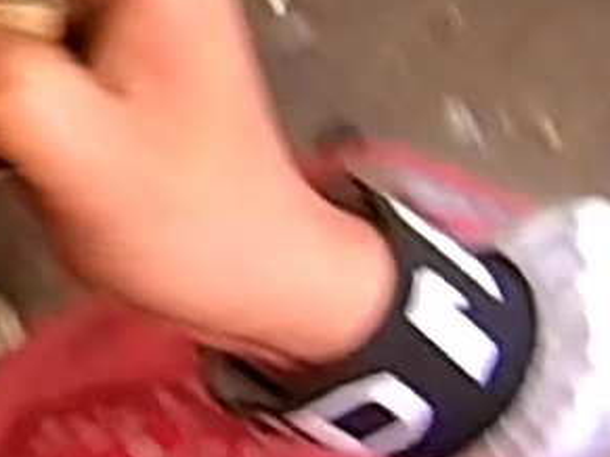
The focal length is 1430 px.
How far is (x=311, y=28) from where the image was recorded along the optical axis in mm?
1525

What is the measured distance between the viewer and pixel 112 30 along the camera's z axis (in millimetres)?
283

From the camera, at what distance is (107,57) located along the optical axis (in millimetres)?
284

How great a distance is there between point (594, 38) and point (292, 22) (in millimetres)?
324

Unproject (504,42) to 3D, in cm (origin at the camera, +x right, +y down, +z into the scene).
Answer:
(21.3, -19.8, 151.2)

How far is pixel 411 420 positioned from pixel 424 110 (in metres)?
1.177

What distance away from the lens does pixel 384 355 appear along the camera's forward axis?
34.7 centimetres

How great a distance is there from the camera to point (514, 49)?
4.973 ft

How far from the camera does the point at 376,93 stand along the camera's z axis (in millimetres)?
1530

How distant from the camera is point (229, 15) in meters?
0.296

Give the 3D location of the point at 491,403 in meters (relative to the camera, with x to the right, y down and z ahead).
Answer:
(0.049, 0.045, 0.373)

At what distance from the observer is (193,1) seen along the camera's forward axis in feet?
0.940

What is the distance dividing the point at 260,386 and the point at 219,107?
0.318 ft

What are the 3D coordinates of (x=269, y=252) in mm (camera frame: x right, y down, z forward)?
(-7, 5, 308)

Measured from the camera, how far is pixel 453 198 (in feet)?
2.576
